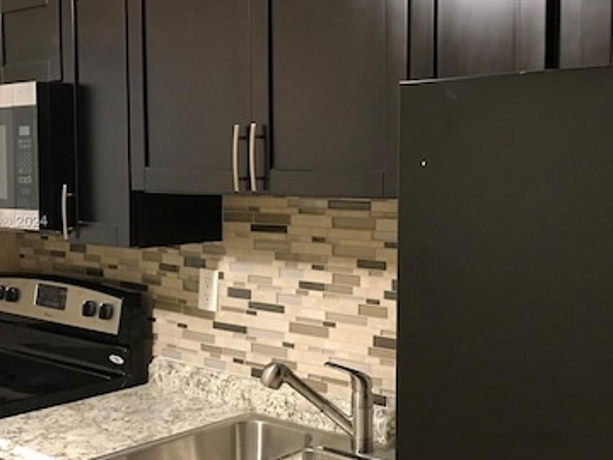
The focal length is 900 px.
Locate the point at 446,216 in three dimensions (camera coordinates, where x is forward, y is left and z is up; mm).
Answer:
(1118, -176, 17)

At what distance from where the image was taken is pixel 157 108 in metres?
2.16

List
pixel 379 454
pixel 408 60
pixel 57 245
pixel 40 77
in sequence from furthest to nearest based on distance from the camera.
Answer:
pixel 57 245
pixel 40 77
pixel 379 454
pixel 408 60

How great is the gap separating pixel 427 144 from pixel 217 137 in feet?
3.12

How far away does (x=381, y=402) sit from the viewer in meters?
2.14

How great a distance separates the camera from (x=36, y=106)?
237 cm

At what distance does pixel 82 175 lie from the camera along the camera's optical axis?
7.86ft

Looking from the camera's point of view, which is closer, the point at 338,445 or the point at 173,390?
the point at 338,445

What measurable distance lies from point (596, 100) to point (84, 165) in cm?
168

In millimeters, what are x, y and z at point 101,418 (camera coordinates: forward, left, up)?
(2385, 531, -489)

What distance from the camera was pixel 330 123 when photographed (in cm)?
177

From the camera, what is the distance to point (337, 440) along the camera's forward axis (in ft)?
7.19

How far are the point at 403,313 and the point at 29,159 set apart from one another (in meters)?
1.53

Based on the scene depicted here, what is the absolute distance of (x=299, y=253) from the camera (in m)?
2.32

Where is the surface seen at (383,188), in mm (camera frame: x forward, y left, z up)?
(1675, -145, 77)

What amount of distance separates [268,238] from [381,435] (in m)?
0.60

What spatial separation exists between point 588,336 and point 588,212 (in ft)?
0.45

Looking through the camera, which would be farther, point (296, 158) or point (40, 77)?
point (40, 77)

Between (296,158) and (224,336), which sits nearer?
(296,158)

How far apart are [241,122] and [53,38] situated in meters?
0.77

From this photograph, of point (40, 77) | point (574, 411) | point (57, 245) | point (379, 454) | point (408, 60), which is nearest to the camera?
point (574, 411)

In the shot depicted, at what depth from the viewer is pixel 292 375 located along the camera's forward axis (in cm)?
209

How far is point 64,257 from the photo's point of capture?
10.0 feet
